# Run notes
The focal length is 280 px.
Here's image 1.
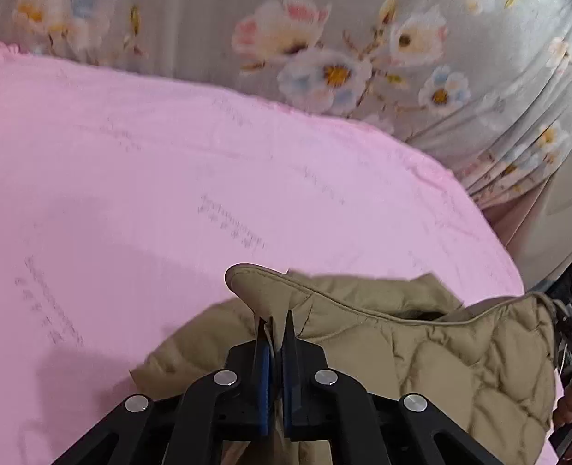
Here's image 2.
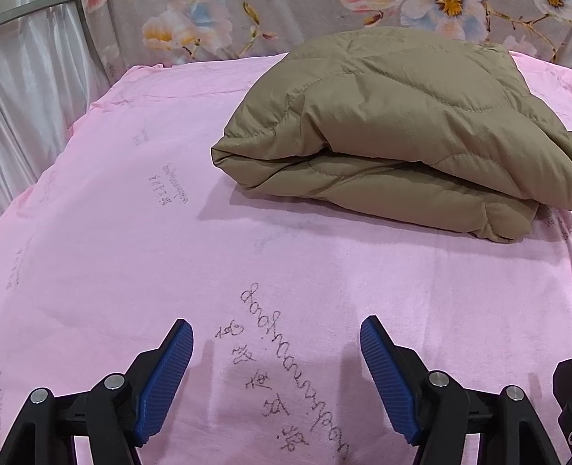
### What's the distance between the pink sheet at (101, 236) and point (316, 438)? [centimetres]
24.4 cm

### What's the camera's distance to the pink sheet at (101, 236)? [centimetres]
23.0 cm

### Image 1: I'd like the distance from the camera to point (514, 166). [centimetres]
73.9 cm

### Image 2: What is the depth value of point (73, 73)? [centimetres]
50.7 cm

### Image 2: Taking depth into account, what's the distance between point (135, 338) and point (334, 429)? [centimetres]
12.2 cm

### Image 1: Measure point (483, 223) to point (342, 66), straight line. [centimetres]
66.5 cm

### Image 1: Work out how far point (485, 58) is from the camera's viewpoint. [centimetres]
52.9 cm

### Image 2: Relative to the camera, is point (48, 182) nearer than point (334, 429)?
no

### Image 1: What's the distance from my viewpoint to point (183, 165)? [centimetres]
38.0 cm

